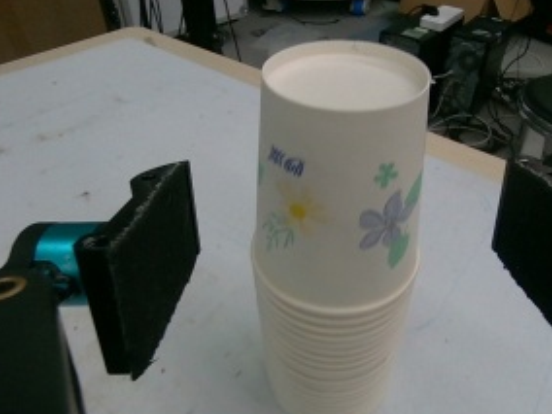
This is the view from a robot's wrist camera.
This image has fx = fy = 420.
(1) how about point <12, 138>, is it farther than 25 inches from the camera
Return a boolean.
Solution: False
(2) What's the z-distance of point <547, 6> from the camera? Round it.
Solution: Roughly 2.29 metres.
